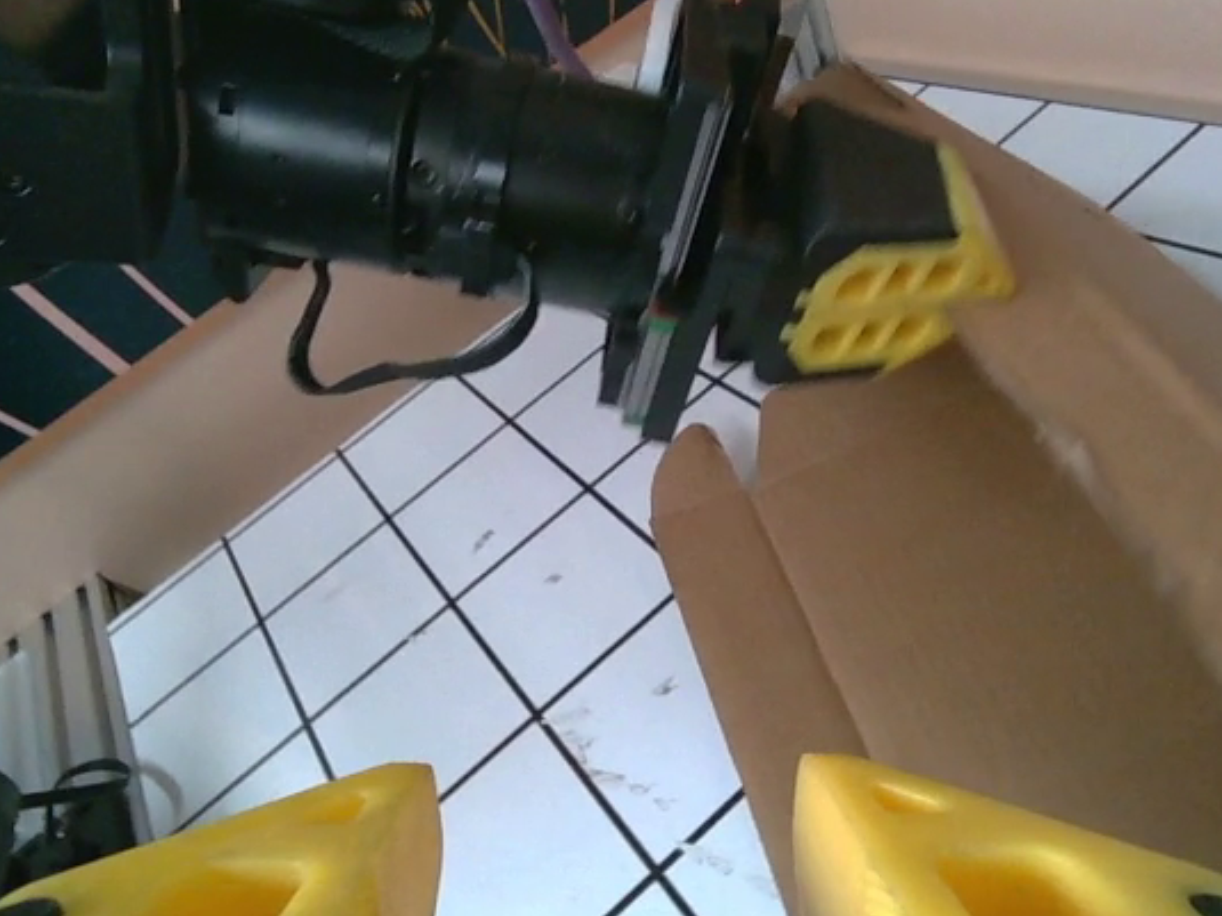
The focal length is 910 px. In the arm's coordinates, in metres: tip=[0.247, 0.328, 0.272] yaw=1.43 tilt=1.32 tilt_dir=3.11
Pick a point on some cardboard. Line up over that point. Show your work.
Cardboard: at (1019, 565)
Going straight down, the gripper lands: below the picture
Offset right in the picture: about 0.083 m
Offset up in the picture: about 0.196 m
Picture right, in the arm's axes = (cos(yaw), sin(yaw)) = (cos(1.43), sin(1.43)) = (0.140, 0.990)
Picture up, in the arm's axes = (-sin(yaw), cos(yaw)) = (-0.990, 0.140)
Move = offset right * picture right + offset up * picture up = 0.083 * (0.140, 0.990) + 0.196 * (-0.990, 0.140) = (-0.182, 0.110) m
Goal = tip + move = (0.247, 0.328) + (-0.182, 0.110) = (0.065, 0.438) m
Distance to move = sqrt((-0.182)^2 + 0.110^2) = 0.213 m
Lined up before moving (within 0.02 m)? 0.213 >= 0.02, so no
